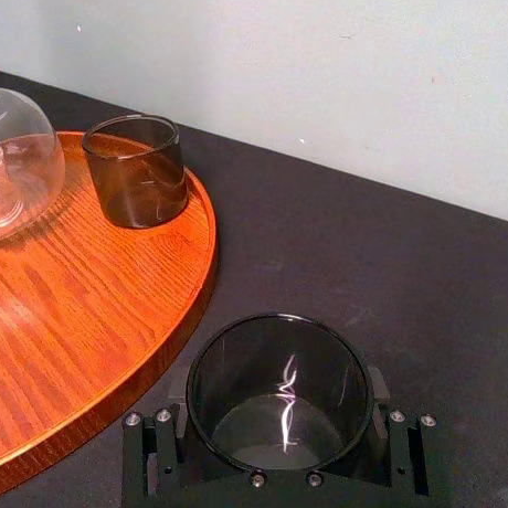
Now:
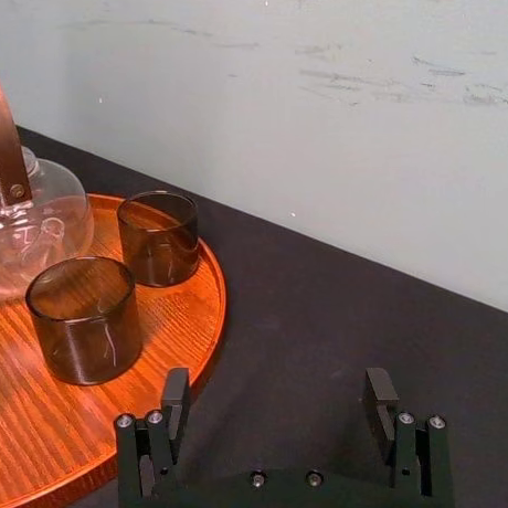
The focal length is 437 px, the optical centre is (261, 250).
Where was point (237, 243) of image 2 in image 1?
[237, 177]
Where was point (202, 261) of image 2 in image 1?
[192, 197]
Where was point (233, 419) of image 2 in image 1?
hidden
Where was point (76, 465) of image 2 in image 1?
[23, 441]
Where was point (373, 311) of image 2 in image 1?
[399, 246]
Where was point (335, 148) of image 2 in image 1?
[346, 50]
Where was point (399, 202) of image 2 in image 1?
[428, 111]
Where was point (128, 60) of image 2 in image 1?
out of view
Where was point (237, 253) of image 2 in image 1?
[236, 188]
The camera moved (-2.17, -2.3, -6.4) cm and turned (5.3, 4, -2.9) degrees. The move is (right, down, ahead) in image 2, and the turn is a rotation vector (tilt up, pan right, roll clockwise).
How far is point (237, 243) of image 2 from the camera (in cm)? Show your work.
Match in image 1: (237, 177)
Lens distortion: small
With the camera's turn undone = (237, 177) rotated by (-5.3, -4, 2.9) degrees = (209, 216)
Parallax in x = 209 - 237 = -28 px
Pixels from centre = 209 - 261 = -52 px
Depth = (focal length * move right - pixels from centre * move ahead) / parallax = (437 * (-2.17) - (-52) * (-6.4)) / (-28) = (-948.29 - 332.8) / (-28) = -1281.09 / (-28) = 45.8 cm
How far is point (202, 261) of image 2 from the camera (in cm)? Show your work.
Match in image 1: (192, 197)
Lens distortion: small
With the camera's turn undone = (192, 197) rotated by (-5.3, -4, 2.9) degrees = (163, 233)
Parallax in x = 163 - 202 = -39 px
Pixels from centre = 163 - 261 = -98 px
Depth = (focal length * move right - pixels from centre * move ahead) / parallax = (437 * (-2.17) - (-98) * (-6.4)) / (-39) = (-948.29 - 627.2) / (-39) = -1575.49 / (-39) = 40.4 cm
